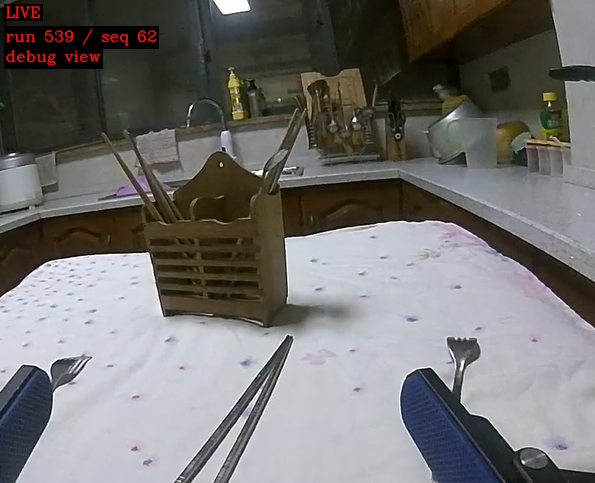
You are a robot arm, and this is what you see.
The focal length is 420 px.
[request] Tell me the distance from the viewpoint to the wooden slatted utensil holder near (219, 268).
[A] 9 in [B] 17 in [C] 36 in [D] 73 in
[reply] [B] 17 in
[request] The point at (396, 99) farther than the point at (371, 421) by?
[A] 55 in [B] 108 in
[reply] [A] 55 in
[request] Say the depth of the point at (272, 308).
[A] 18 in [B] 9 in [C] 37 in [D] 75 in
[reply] [A] 18 in
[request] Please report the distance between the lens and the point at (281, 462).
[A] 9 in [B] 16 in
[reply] [A] 9 in
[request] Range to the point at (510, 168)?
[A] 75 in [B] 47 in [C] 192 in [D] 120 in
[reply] [B] 47 in
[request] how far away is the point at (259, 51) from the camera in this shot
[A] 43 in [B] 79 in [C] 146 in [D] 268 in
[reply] [B] 79 in
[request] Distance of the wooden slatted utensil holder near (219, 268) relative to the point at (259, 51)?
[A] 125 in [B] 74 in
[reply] [B] 74 in
